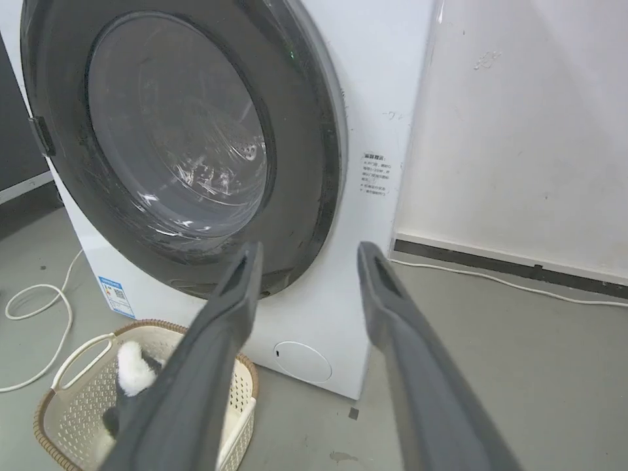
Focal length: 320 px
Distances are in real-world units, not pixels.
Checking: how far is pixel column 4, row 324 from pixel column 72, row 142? about 0.60 metres
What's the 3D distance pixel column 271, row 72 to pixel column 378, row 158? about 0.14 metres
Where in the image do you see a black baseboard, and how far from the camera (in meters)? column 473, row 258, 0.95 metres
